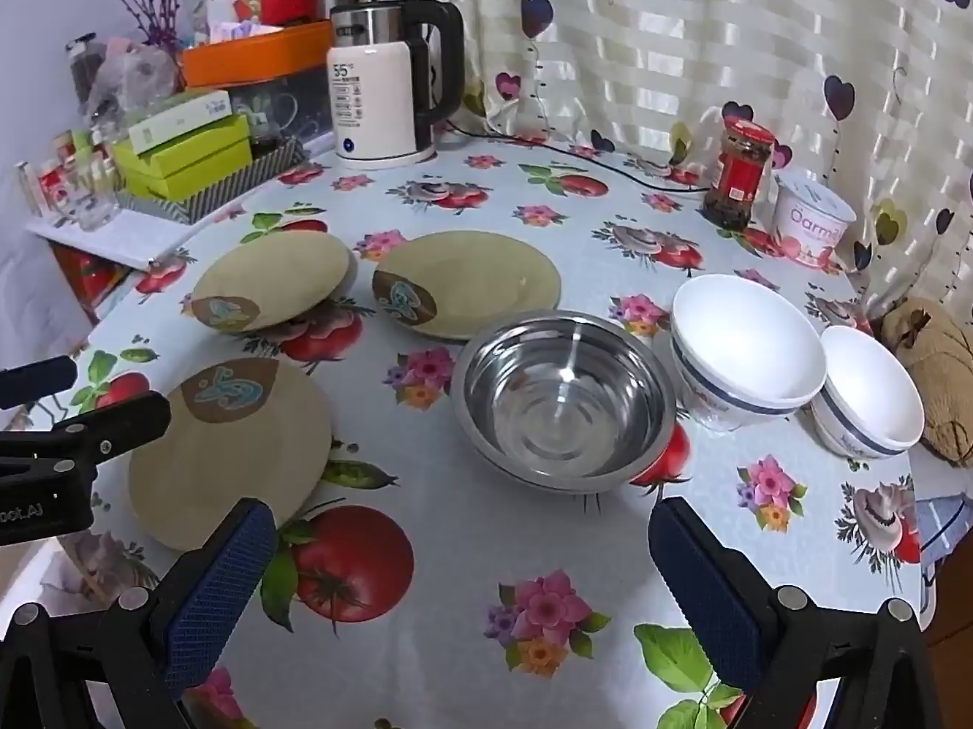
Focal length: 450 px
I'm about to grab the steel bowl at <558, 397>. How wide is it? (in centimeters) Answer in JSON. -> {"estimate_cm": 12.7}
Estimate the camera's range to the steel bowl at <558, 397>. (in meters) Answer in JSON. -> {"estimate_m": 0.288}
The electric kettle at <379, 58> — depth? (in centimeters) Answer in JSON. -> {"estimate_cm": 45.2}
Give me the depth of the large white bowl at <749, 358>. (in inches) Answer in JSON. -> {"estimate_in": 10.4}
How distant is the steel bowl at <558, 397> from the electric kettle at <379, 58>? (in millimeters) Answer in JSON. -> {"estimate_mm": 466}
